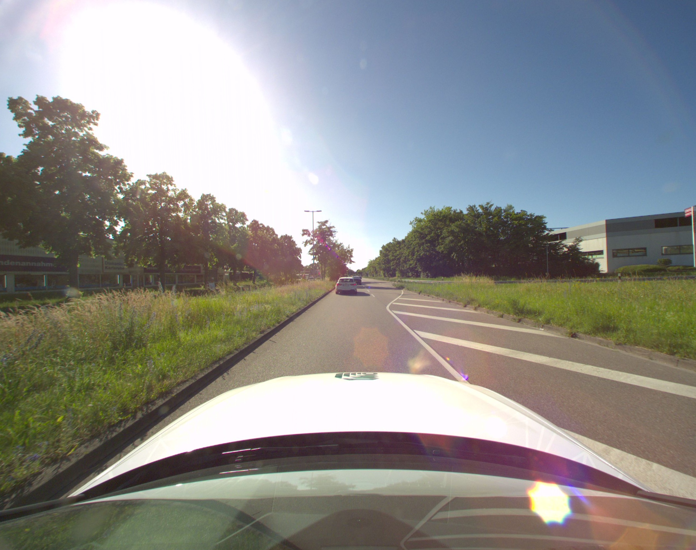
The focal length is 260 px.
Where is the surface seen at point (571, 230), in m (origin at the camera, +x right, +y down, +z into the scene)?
(36.72, -7.05, 43.74)

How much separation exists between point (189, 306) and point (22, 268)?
34013 mm

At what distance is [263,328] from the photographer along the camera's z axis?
6807 millimetres

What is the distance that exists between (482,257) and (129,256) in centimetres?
4711

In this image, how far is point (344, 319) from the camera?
904 cm

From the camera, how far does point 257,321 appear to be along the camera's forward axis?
734 cm

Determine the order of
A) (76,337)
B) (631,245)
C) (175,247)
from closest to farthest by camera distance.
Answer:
(76,337) → (175,247) → (631,245)

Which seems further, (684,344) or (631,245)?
(631,245)

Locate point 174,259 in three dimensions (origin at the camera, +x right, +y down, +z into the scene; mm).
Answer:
(-22844, -1794, 33362)

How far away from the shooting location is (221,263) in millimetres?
48137

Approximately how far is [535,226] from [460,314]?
110 feet

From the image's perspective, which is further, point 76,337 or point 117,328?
point 117,328

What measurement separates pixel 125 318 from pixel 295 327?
13.0 ft

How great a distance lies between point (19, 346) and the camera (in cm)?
378

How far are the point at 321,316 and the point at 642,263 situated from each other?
153ft

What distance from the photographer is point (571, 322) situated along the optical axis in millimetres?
6628

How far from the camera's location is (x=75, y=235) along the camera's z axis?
2244 centimetres

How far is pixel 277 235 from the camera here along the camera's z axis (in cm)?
7454

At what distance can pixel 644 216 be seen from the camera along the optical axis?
35.7m

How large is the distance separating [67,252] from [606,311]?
34.1 meters

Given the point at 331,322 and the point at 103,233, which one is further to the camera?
the point at 103,233

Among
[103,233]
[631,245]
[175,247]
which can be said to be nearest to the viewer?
[103,233]

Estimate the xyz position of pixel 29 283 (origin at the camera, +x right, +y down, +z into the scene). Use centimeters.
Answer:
(-3662, 109, 2954)
